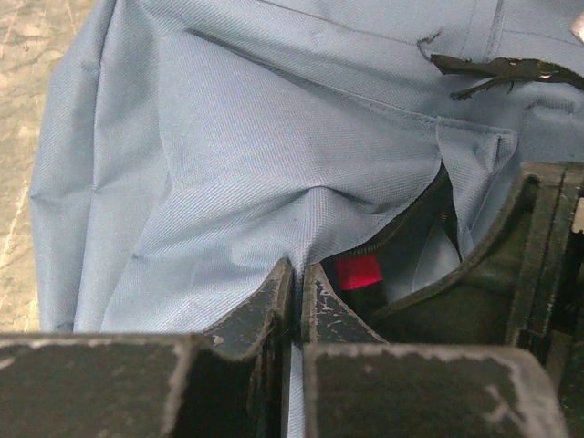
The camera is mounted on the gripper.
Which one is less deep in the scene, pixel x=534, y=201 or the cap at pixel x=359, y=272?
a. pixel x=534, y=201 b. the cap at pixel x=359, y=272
a
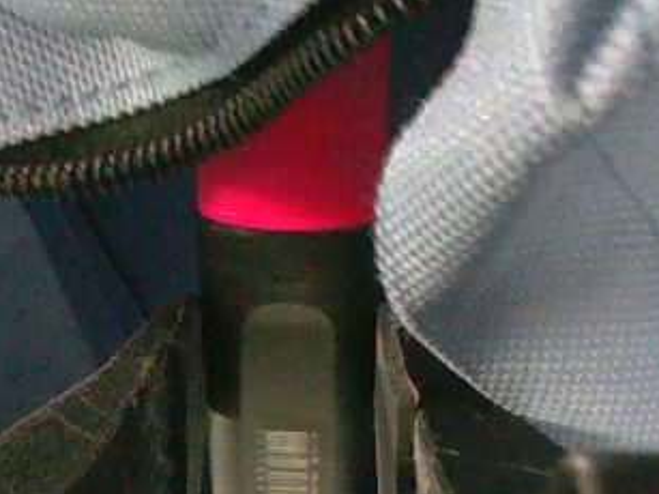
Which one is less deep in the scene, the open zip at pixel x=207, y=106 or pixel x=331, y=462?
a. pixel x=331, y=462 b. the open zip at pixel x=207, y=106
b
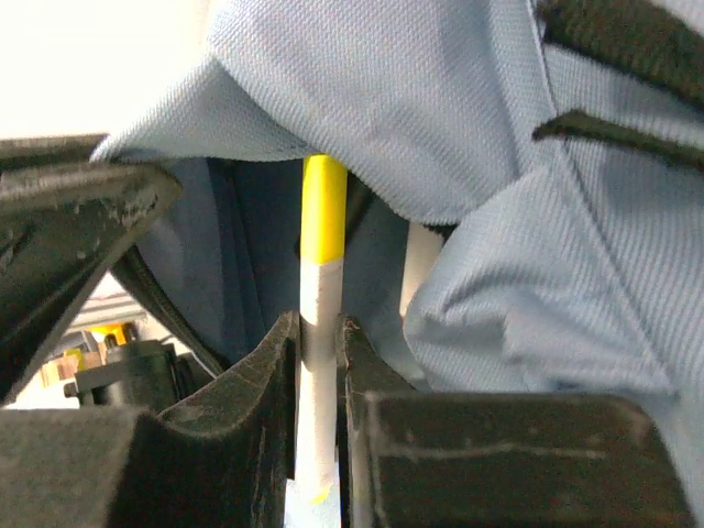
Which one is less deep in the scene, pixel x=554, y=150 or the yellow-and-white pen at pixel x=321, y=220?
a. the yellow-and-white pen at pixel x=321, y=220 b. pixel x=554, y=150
b
